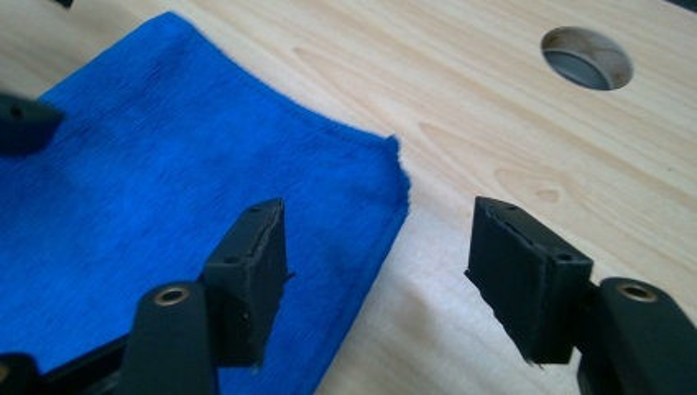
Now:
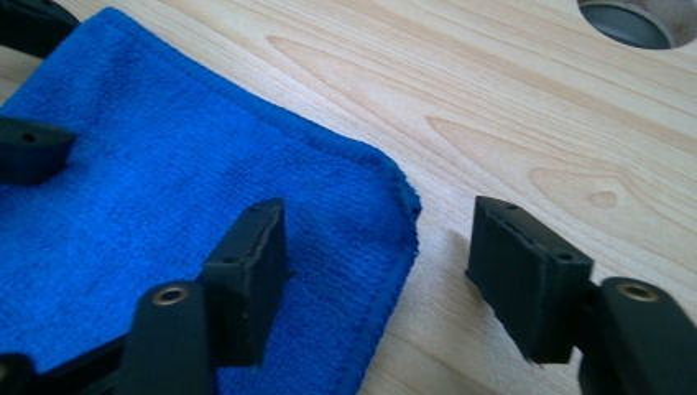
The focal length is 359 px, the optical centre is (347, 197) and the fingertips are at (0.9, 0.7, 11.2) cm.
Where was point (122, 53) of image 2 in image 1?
[178, 45]
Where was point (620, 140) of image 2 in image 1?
[564, 154]
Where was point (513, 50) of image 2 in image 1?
[489, 79]
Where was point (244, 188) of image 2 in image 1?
[269, 168]
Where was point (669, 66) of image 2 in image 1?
[605, 103]
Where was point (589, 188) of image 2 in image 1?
[538, 186]
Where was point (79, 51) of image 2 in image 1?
[142, 38]
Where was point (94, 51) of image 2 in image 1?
[154, 39]
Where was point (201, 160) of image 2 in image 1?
[236, 141]
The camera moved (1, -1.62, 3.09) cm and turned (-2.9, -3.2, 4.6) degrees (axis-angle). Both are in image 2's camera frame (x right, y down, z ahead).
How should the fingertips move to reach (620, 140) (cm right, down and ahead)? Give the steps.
Match in image 1: (564, 154)
Lens distortion: small
With the camera's turn undone = (564, 154) rotated by (2.9, 3.2, -4.6) degrees = (589, 115)
Disparity in x = 589 - 620 = -31 px
Pixels from centre = 589 - 347 = 242 px
Depth = (focal length * move right - pixels from centre * move ahead) / disparity = (359 * 1 - 242 * 3.09) / (-31) = (359 - 747.78) / (-31) = -388.78 / (-31) = 12.5 cm
Right of the camera = (x - centre x) * depth / focal length = (620 - 347) * 12.5 / 359 = 9.5 cm
Down from the camera = (y - centre y) * depth / focal length = (140 - 197) * 12.5 / 359 = -2.0 cm
From the fingertips = (right, down, depth) - fingertips = (9.5, -2.0, 12.5) - (0.9, 0.7, 11.2) = (8.6, -2.7, 1.3) cm
Would closing now pinch that exact spot? no
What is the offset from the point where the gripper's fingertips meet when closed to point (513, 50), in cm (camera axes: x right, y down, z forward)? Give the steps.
Match in image 1: (489, 79)
Lens distortion: small
With the camera's turn undone = (489, 79) rotated by (2.9, 3.2, -4.6) degrees = (505, 43)
Disparity in x = 505 - 513 = -8 px, too small to triangulate
Estimated depth: about 14.5 cm
Right of the camera = (x - centre x) * depth / focal length = (513 - 347) * 14.5 / 359 = 6.7 cm
Down from the camera = (y - centre y) * depth / focal length = (50 - 197) * 14.5 / 359 = -5.9 cm
From the fingertips = (right, down, depth) - fingertips = (6.7, -5.9, 14.5) - (0.9, 0.7, 11.2) = (5.8, -6.6, 3.3) cm
Would closing now pinch that exact spot? no
